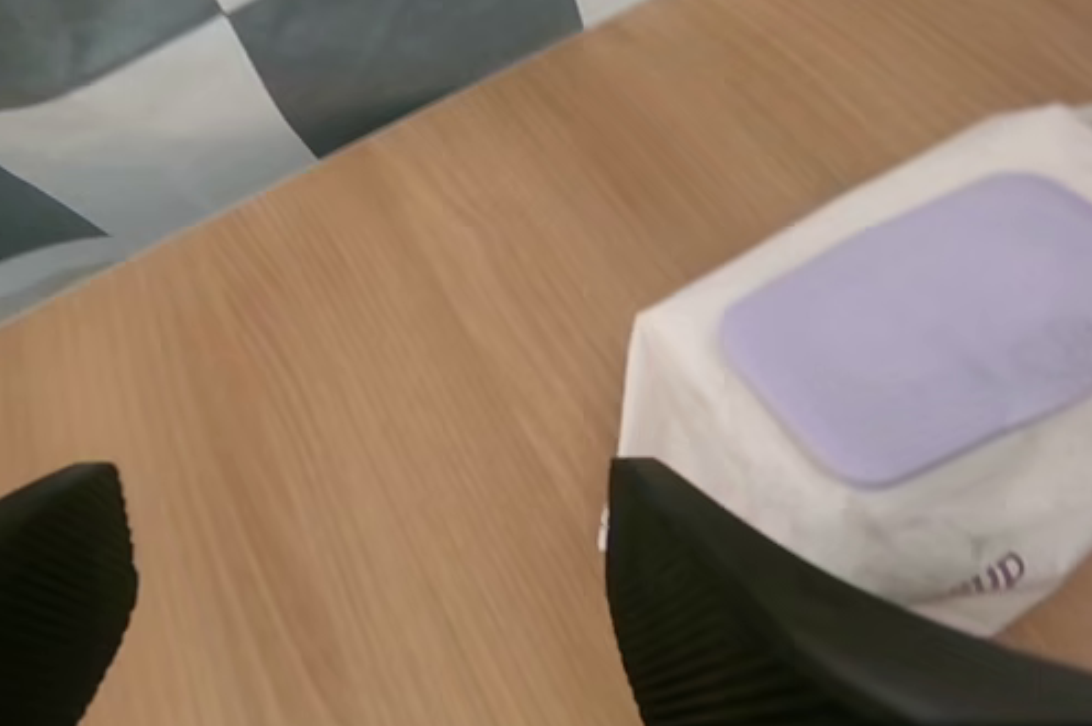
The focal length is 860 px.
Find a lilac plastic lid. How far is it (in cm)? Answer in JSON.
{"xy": [974, 315], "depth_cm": 21.6}
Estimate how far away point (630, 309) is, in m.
0.338
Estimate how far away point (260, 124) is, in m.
0.417
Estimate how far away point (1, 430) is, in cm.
38.3
